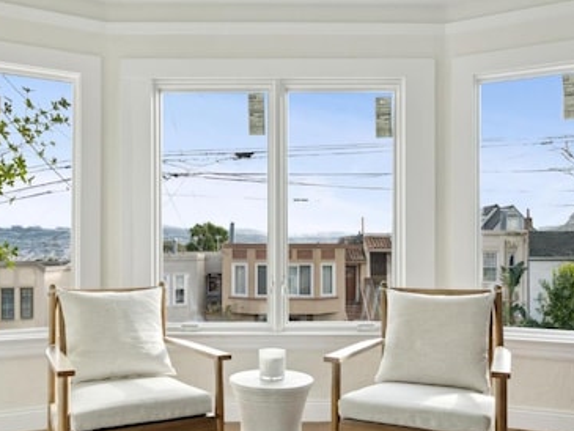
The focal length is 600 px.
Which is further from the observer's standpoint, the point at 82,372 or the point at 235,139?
the point at 235,139

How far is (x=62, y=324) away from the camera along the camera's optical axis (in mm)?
2847

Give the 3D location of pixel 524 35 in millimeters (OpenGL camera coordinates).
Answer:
(1376, 1043, -3639)

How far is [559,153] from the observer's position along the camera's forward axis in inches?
143

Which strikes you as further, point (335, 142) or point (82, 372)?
point (335, 142)

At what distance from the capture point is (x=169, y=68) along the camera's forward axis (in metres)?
3.65

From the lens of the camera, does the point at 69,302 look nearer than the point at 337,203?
Yes

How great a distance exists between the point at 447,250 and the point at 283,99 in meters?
1.37

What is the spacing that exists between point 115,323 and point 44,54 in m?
1.68

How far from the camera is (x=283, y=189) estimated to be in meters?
3.76

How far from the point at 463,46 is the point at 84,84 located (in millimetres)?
2298

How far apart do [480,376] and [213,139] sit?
6.80 feet

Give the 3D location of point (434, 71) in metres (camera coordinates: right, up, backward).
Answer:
(0.89, 0.87, -3.77)

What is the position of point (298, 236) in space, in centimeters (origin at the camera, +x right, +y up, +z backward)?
(7, -14, -378)

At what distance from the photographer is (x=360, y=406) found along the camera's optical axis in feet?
8.25

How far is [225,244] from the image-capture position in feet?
12.3

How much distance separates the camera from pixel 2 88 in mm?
3427

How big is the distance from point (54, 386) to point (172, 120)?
1733mm

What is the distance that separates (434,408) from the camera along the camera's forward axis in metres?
2.39

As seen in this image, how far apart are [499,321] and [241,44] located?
216 centimetres

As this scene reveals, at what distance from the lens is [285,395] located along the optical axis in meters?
2.63
